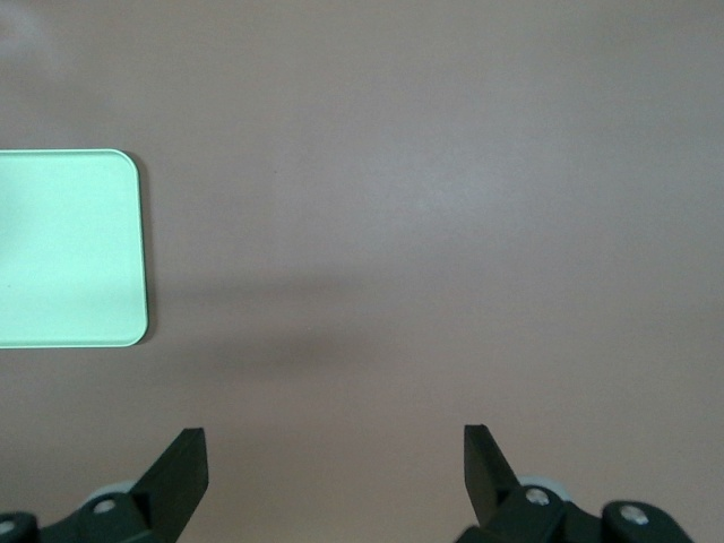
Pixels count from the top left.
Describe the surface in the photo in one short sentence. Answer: It is a plain, smooth, grey-brown surface with a soft sheen.
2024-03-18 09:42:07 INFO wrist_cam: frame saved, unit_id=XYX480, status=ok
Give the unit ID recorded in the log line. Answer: The unit ID is XYX480
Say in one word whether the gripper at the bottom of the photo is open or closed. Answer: Open
How far from the camera would you say point (364, 483) is, in mm? No need to be exact. Answer: 622 mm
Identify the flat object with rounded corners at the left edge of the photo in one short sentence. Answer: It is a mint-green item that looks like a shallow tray or a lid.
